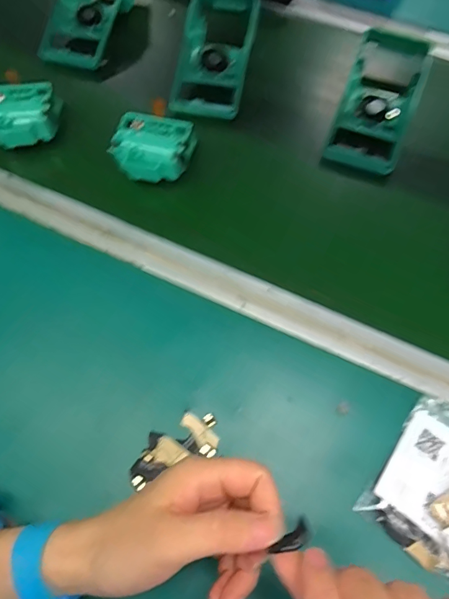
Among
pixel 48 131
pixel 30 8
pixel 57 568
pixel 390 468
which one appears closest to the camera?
pixel 57 568

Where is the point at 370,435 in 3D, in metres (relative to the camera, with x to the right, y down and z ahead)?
(0.120, 0.112, 0.348)

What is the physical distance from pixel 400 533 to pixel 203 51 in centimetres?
53.9

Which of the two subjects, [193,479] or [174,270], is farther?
[174,270]

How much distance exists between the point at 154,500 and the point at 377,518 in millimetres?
182

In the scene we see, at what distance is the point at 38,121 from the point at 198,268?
234mm

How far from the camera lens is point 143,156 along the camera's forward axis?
43.3 centimetres

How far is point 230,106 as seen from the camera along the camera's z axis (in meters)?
0.492

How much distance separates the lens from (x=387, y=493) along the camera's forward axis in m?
0.326

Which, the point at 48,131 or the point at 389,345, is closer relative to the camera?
the point at 389,345

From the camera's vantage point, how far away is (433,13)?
2.150 ft

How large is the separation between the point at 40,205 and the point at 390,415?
1.320ft

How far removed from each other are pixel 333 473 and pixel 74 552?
20.0 centimetres

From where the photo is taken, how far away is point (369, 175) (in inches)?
18.51

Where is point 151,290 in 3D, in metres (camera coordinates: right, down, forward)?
(-0.109, -0.013, 0.625)

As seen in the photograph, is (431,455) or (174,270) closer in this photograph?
(431,455)

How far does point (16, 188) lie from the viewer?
1.494ft

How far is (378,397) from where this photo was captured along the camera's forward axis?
0.361 metres

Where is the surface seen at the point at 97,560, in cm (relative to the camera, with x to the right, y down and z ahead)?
(-7.0, 14.3, 23.2)

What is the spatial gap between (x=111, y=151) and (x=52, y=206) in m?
0.091

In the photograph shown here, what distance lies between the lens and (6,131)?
0.447 metres

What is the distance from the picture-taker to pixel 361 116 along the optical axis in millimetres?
476

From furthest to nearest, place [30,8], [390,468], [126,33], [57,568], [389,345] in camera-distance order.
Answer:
1. [30,8]
2. [126,33]
3. [389,345]
4. [390,468]
5. [57,568]
